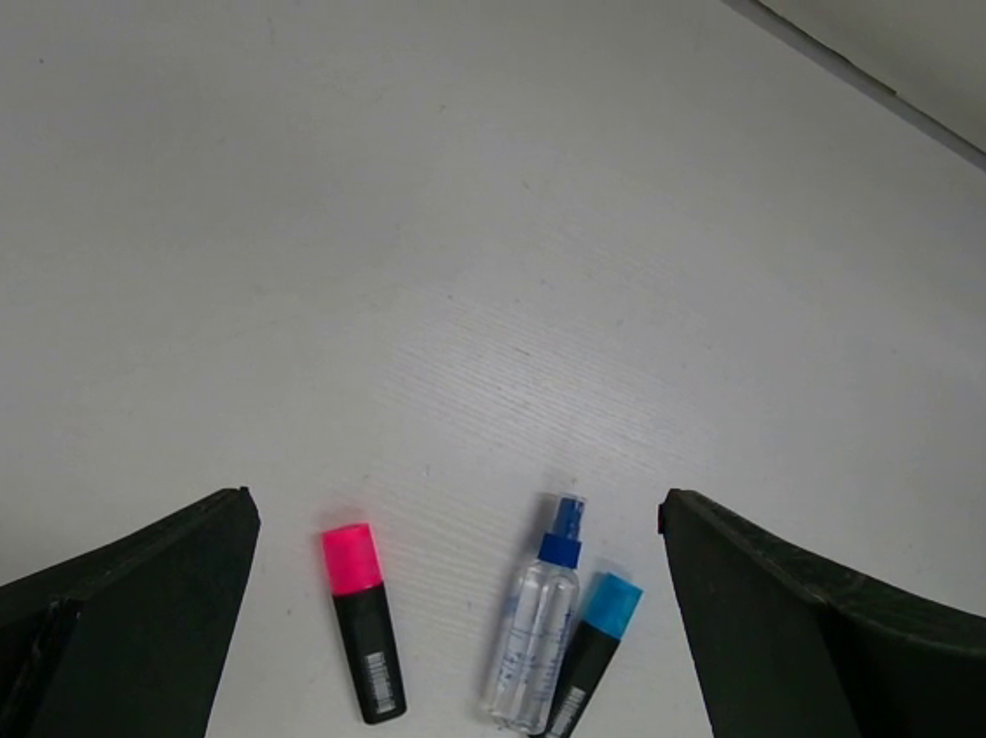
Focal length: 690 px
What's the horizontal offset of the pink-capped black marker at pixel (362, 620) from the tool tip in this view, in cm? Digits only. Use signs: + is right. -5.8
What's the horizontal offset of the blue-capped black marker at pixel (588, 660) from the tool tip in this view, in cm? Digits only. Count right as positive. +6.6
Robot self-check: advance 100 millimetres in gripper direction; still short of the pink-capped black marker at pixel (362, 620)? no
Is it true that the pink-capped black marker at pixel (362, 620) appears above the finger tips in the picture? no
